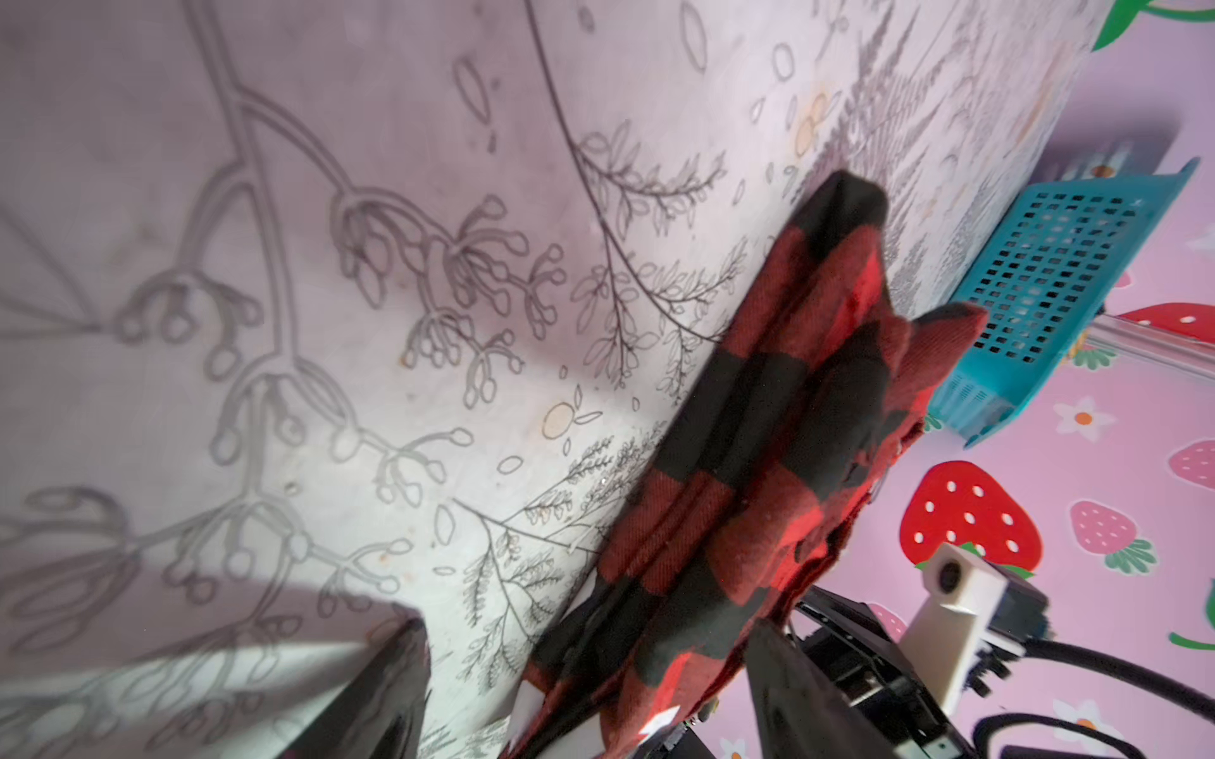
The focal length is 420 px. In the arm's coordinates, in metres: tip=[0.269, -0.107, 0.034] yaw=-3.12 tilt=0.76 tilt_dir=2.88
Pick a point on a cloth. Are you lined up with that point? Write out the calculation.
Cloth: pixel (803, 409)
Going straight down, the gripper lands at: (520, 550)
Offset right in the image ≈ 0.083 m
Offset up in the image ≈ 0.015 m
Image right, in the arm's axes = (cos(yaw), sin(yaw)) = (cos(-3.12), sin(-3.12)) = (-1.000, -0.022)
Image up, in the arm's axes = (-sin(yaw), cos(yaw)) = (0.022, -1.000)
Move = offset right × image right + offset up × image up = 0.083 × (-1.000, -0.022) + 0.015 × (0.022, -1.000) = (-0.083, -0.017) m
Goal = tip + move = (0.269, -0.107) + (-0.083, -0.017) = (0.186, -0.124) m
Length of the move = √((-0.083)² + (-0.017)²) = 0.085 m
Lined up (within 0.02 m)? 0.085 ≥ 0.02, so no
